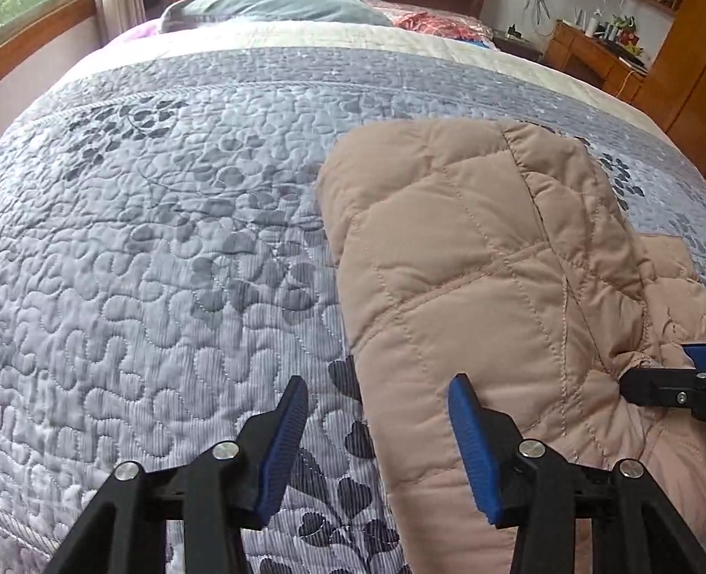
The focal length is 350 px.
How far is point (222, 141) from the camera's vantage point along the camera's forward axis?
0.291 meters

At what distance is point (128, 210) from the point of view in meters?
0.238

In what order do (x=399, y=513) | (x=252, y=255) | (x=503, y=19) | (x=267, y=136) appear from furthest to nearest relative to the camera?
(x=503, y=19)
(x=267, y=136)
(x=252, y=255)
(x=399, y=513)

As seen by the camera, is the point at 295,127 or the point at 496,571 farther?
the point at 295,127

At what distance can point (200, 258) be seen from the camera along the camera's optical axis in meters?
0.219

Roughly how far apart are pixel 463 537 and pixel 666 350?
5.73 inches

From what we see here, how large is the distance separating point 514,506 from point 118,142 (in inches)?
16.33

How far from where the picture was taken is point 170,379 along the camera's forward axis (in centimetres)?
17.4

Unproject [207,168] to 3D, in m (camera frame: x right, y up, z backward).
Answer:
(-0.125, 0.100, -0.269)

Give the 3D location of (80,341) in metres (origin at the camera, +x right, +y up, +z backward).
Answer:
(-0.179, -0.034, -0.177)

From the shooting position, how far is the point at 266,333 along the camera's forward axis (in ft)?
0.644

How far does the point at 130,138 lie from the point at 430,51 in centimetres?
48.1

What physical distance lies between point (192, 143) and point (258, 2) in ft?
2.568

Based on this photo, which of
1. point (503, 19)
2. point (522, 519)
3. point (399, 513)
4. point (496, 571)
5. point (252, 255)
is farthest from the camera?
point (503, 19)

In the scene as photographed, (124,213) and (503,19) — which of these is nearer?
(124,213)

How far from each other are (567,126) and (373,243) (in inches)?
17.20

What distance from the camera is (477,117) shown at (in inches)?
14.34

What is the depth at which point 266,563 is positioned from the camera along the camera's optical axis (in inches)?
5.08

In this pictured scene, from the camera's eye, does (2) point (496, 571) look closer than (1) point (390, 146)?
Yes

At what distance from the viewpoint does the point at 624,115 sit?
0.537 meters

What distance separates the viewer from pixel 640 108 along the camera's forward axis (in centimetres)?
133.0

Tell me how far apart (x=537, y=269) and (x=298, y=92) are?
331 mm

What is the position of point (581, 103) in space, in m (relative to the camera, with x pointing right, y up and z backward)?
(0.412, 0.342, -0.481)
